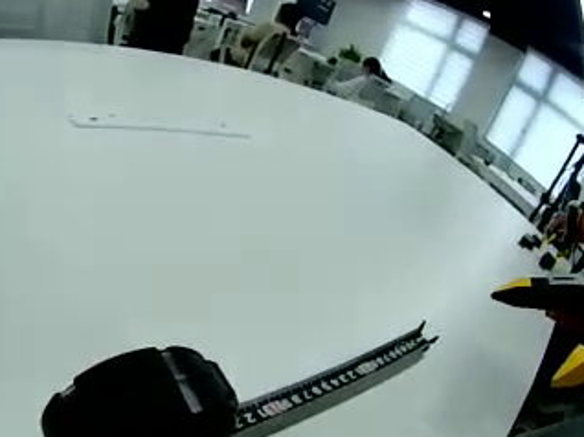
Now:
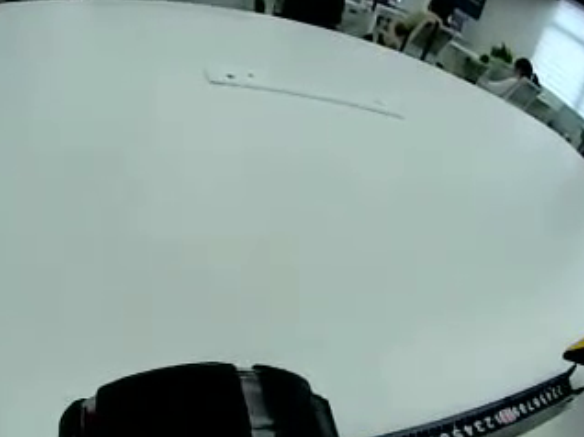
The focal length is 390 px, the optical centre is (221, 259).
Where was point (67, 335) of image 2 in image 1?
[9, 361]
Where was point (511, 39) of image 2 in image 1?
[360, 40]
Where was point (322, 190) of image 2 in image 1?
[183, 214]
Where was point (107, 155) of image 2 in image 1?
[2, 205]
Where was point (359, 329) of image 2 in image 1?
[230, 321]
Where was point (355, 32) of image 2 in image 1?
[203, 49]
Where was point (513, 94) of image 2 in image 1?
[361, 91]
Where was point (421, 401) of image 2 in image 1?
[291, 367]
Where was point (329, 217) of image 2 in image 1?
[192, 237]
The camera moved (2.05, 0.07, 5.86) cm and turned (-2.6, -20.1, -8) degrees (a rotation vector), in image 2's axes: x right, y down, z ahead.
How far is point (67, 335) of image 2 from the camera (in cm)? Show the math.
In image 1: (9, 361)
Lens distortion: too large to triangulate
Estimated depth ~ 17.8 cm
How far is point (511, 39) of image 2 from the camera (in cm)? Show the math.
In image 1: (360, 40)
Lens distortion: too large to triangulate
Estimated depth ~ 345.8 cm
